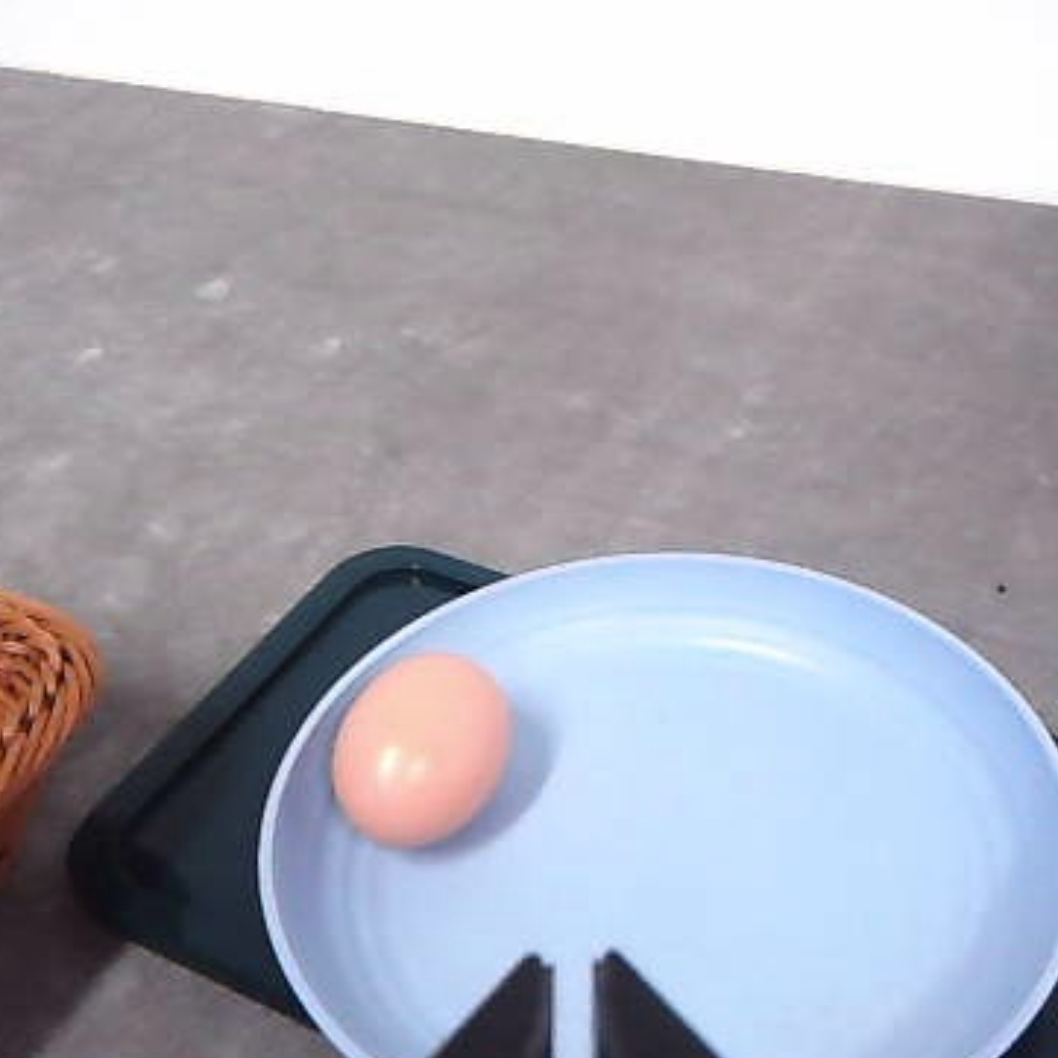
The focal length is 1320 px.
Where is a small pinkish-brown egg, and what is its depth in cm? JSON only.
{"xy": [420, 748], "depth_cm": 33.1}
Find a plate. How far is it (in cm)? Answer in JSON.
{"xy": [772, 792], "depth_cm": 35.8}
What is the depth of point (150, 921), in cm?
34.0
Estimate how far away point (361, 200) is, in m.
0.669
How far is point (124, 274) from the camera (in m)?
0.621
